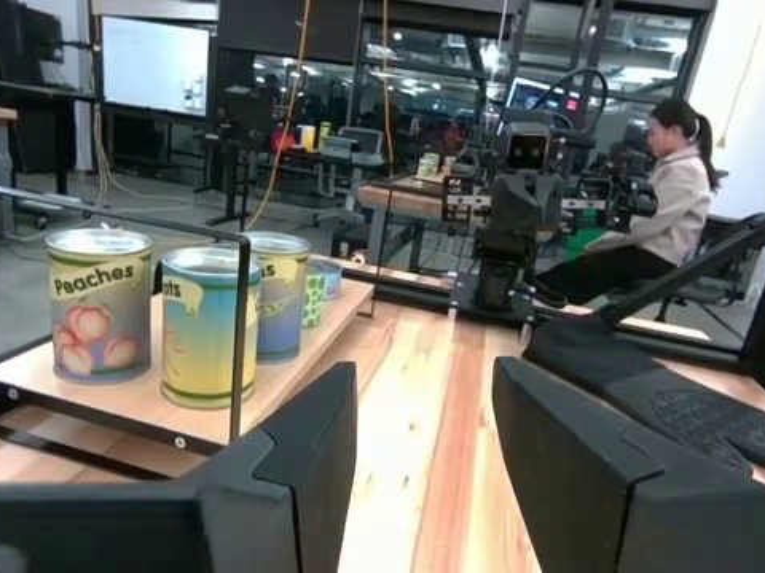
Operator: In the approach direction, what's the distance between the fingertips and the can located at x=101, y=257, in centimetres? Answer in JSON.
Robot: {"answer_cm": 23.4}
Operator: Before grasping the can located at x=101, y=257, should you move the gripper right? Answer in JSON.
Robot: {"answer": false}
